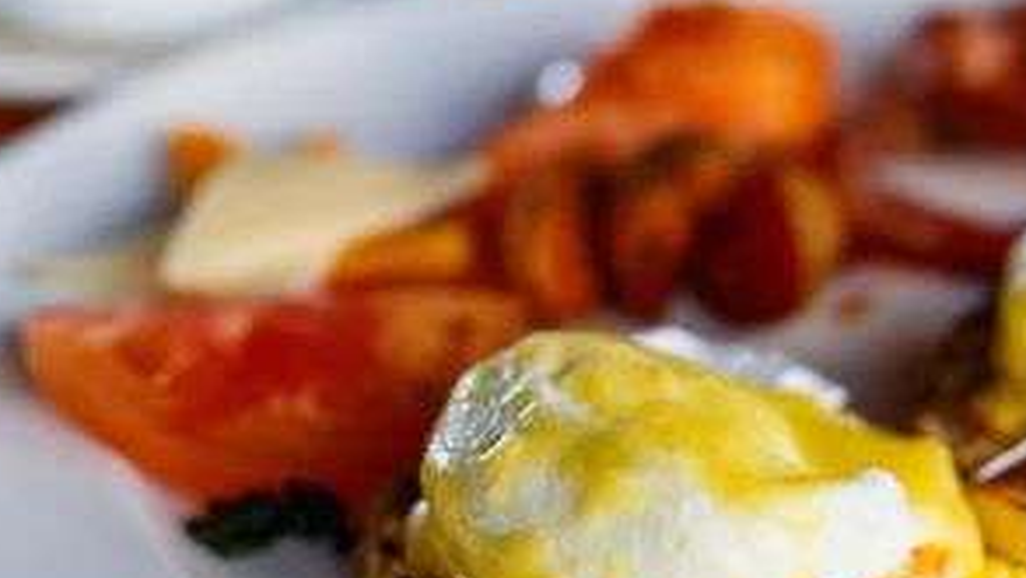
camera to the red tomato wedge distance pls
about 0.583 m
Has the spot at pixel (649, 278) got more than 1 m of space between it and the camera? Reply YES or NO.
NO
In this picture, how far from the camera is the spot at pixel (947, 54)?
about 0.714 m
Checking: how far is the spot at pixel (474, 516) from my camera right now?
about 0.519 m
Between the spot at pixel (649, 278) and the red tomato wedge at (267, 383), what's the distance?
about 0.086 m
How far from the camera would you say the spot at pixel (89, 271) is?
about 0.630 m
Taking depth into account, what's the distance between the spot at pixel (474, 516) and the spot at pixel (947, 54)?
about 0.222 m
